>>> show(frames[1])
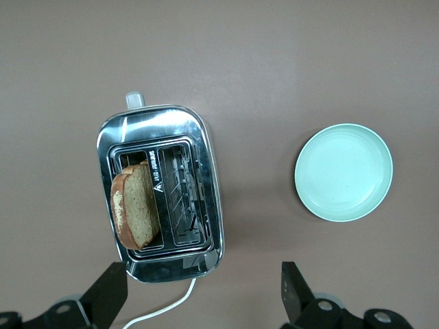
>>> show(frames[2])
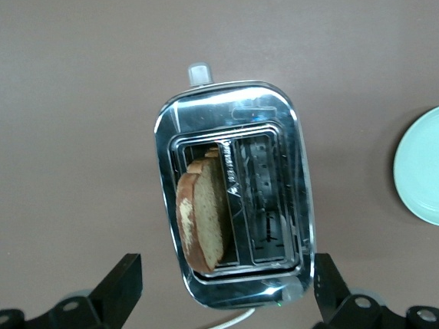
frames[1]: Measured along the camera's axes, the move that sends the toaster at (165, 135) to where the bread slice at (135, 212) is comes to 3.7 cm left, 9.9 cm down and 1.2 cm back.
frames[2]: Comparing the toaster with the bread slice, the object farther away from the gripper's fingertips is the toaster.
